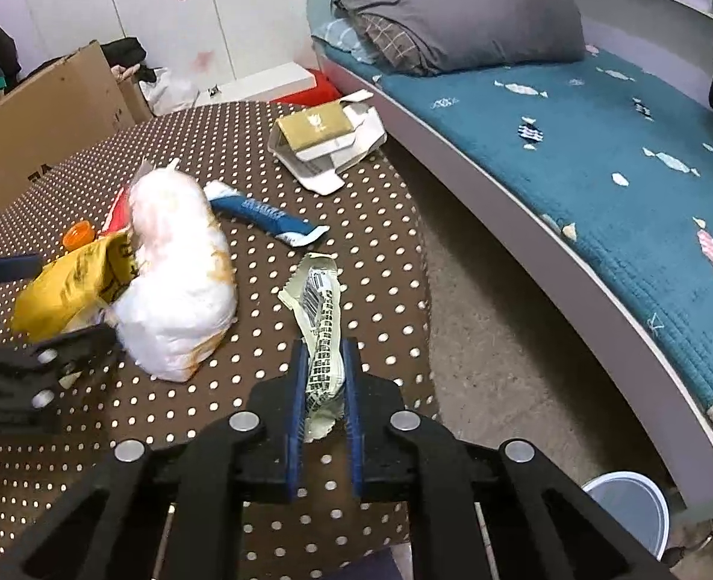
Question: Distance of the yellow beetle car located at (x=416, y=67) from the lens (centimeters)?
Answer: yellow beetle car not found

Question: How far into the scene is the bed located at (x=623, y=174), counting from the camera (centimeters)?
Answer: about 63.0 cm

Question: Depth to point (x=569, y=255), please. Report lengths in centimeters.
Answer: about 56.3 cm

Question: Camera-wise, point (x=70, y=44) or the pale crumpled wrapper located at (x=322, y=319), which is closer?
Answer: the pale crumpled wrapper located at (x=322, y=319)

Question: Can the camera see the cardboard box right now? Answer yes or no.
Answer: yes

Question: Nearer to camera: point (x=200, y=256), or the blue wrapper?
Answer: point (x=200, y=256)

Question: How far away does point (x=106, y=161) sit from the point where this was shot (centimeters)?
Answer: about 35.0 cm

